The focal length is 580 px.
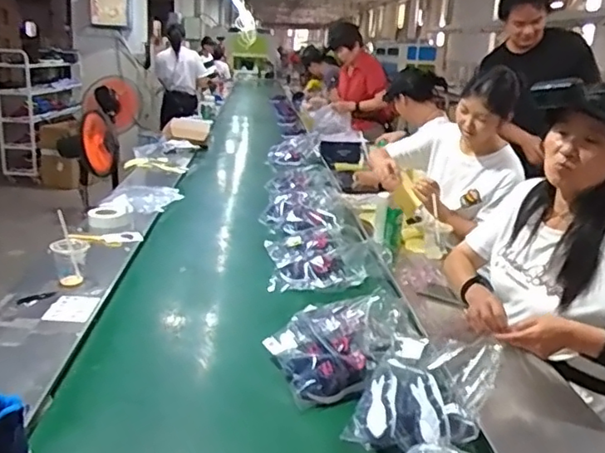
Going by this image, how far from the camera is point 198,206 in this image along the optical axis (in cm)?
237.6

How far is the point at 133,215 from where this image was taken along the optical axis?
7.067 feet

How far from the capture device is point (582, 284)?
1206 millimetres

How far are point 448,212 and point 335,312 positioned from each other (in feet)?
3.020

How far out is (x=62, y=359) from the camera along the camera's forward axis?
1.173 metres

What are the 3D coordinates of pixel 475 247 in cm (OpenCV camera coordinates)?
(43.5, 5.3, 145.9)

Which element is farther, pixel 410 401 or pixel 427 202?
pixel 427 202

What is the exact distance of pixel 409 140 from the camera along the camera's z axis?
2.170 m

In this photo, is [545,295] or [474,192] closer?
[545,295]

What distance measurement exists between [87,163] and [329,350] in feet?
6.442

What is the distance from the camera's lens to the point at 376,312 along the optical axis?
134.2cm

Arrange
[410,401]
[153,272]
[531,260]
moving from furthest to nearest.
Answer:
[153,272] > [531,260] > [410,401]

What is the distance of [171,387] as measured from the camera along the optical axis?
49.38 inches

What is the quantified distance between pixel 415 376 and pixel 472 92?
3.463 ft

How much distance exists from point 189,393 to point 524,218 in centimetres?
85.9

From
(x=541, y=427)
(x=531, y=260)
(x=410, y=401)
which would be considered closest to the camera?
(x=410, y=401)

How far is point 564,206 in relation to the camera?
1264 millimetres

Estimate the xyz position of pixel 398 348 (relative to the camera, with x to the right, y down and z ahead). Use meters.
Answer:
(0.197, 0.252, 1.193)

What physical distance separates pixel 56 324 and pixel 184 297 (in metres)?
0.370

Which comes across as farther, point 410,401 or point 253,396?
point 253,396

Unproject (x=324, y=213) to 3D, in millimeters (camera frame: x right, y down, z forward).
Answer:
(82, -48, 2158)

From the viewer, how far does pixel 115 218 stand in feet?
6.615

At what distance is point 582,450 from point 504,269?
16.33 inches
